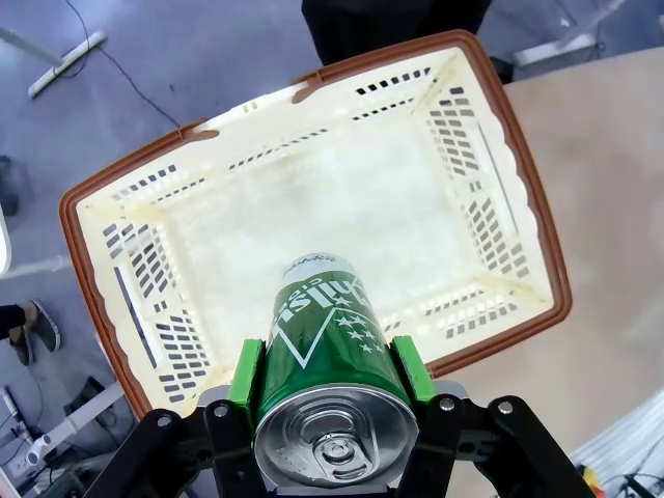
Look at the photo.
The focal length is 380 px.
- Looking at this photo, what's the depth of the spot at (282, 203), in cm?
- ~46.7 cm.
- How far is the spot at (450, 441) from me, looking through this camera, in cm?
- ~8.4 cm.
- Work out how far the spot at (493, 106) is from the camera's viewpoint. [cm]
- ~26.2 cm.
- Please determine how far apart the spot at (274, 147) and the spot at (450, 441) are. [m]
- ~0.366 m.
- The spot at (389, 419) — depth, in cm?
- ~10.4 cm.
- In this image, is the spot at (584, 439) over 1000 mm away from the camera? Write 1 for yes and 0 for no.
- 0
